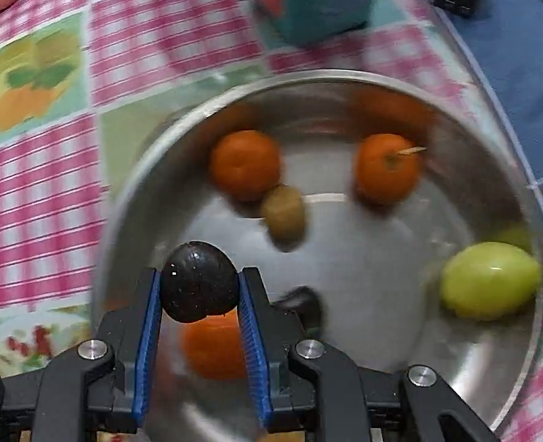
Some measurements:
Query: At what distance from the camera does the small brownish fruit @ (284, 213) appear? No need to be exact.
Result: 19 centimetres
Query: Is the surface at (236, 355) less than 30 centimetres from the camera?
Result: yep
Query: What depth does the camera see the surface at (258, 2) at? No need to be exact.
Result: 25 centimetres
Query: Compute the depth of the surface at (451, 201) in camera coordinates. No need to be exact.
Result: 20 centimetres
